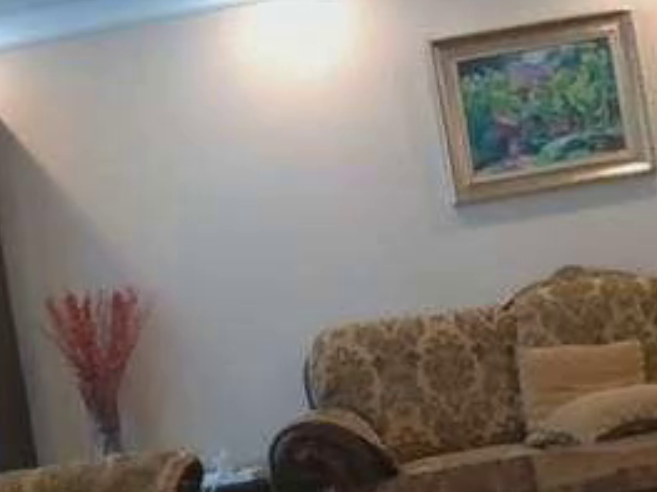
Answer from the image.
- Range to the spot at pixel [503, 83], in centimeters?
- roughly 398.3 cm
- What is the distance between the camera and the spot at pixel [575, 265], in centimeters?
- roughly 386.5 cm
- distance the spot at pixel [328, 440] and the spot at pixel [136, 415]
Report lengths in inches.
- roughly 48.6 in
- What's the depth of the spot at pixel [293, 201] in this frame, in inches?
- roughly 156.8 in
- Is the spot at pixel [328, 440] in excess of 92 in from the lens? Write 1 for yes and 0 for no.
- 1
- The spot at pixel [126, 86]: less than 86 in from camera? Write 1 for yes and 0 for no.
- 0
